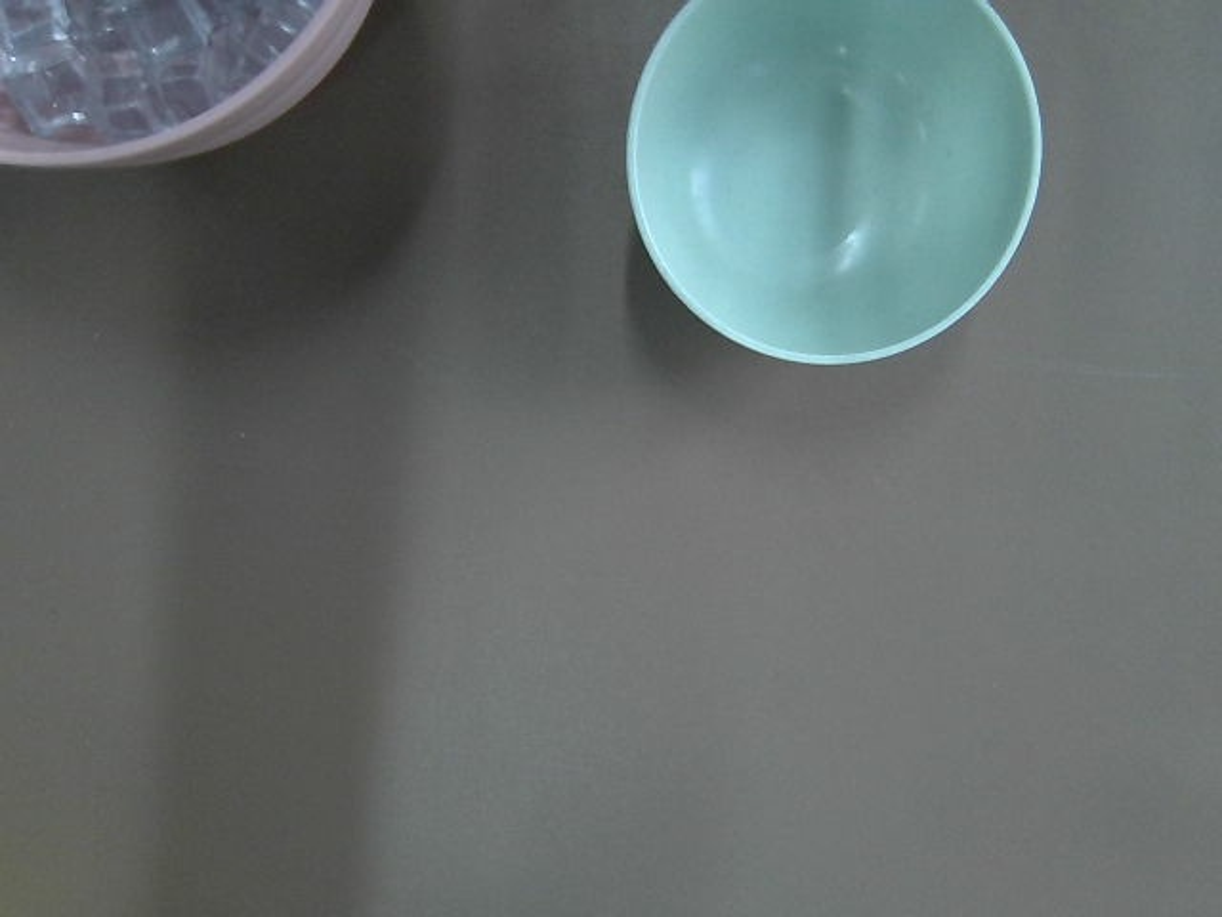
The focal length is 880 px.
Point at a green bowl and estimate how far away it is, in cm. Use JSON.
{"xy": [833, 153], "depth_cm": 33.6}
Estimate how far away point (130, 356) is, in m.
0.346
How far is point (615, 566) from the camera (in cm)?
36.1
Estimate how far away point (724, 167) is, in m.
0.335
